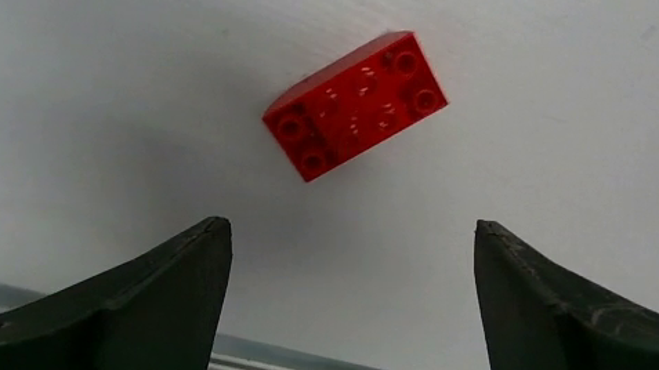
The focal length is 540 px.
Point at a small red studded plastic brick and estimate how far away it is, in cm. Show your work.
Position in the image: (369, 95)
Edge pixels: (281, 144), (427, 63)
Apparent span = sqrt((427 - 281)**2 + (144 - 63)**2) = 167 px
Actual span ~ 6.2 cm
Distance from the camera = focal length * actual span / apparent span = 540 * 6.2 / 167 = 20.0 cm
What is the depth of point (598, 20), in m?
0.22
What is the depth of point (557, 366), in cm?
8.2
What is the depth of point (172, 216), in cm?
23.1
